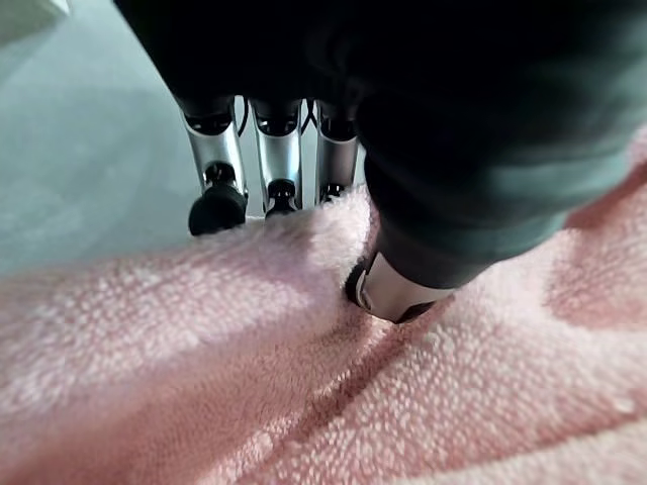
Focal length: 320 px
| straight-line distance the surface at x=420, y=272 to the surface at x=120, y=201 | 0.149m |
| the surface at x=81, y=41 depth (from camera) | 0.149m |
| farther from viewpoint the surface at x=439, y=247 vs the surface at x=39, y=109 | the surface at x=39, y=109 |
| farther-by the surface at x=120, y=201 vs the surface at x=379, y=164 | 0.091m |
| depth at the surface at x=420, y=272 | 0.080m |
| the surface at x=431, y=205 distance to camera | 0.062m |
